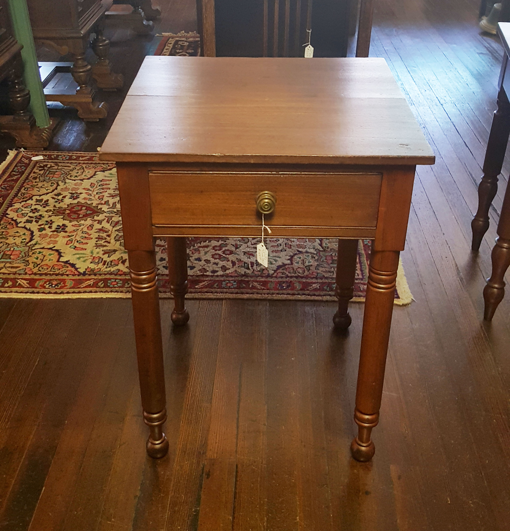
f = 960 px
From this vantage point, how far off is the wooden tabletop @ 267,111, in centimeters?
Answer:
approximately 171.5cm
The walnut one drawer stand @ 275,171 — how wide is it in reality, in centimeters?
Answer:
approximately 57.4cm
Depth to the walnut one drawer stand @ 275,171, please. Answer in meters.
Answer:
approximately 1.590m
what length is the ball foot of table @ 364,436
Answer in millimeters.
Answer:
approximately 91mm
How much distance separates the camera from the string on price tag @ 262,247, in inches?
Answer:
approximately 65.9in
